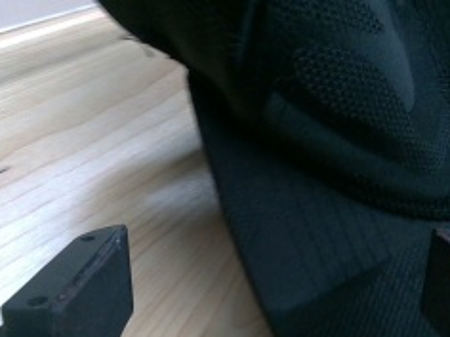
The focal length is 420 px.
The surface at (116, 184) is 0.0 centimetres above the work surface.
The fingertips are 5.7 centimetres off the work surface.
